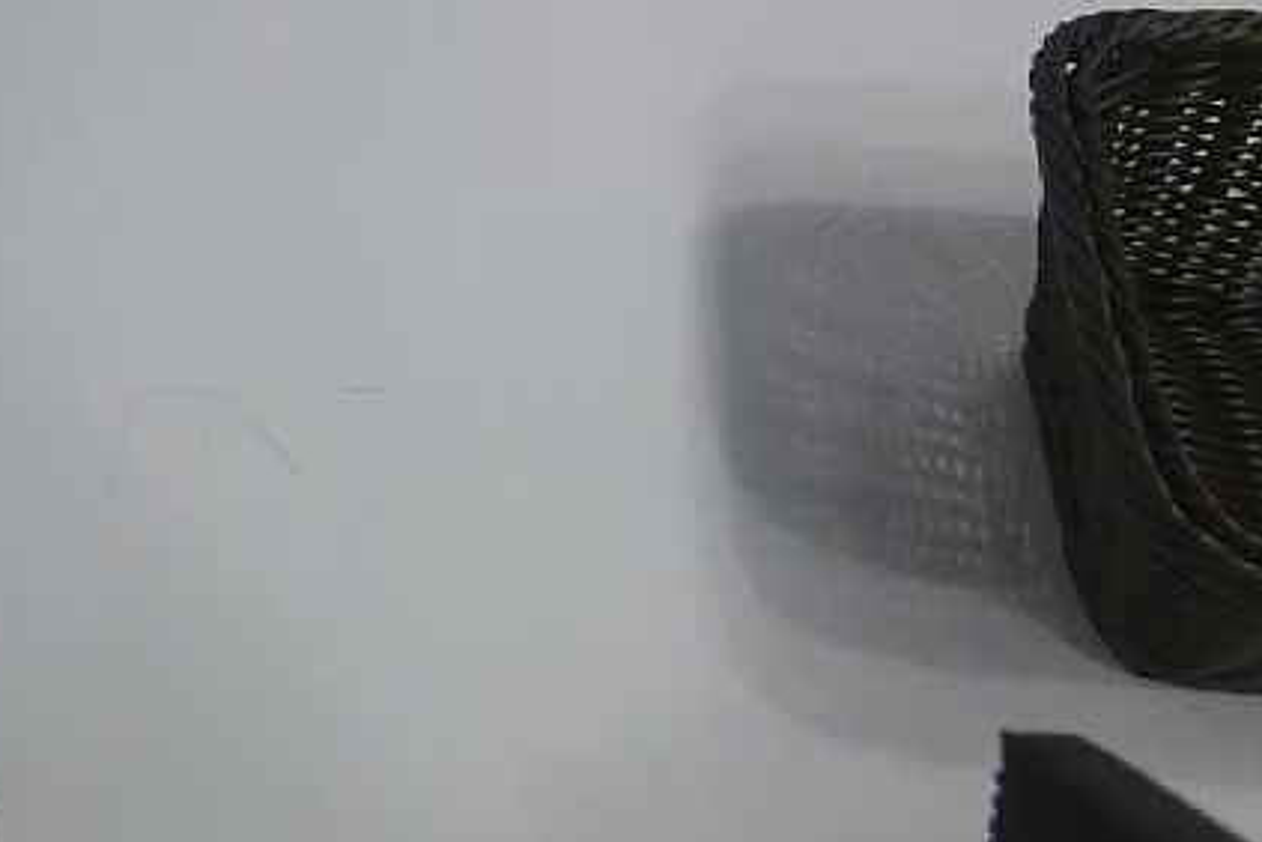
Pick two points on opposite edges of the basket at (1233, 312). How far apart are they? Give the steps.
Real size ~ 18.8 cm
Edge pixels: (1230, 13), (1230, 688)
Apparent size = 688 - 13 = 675 px
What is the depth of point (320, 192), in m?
0.517
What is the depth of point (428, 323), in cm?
48.2
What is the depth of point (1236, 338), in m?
0.488
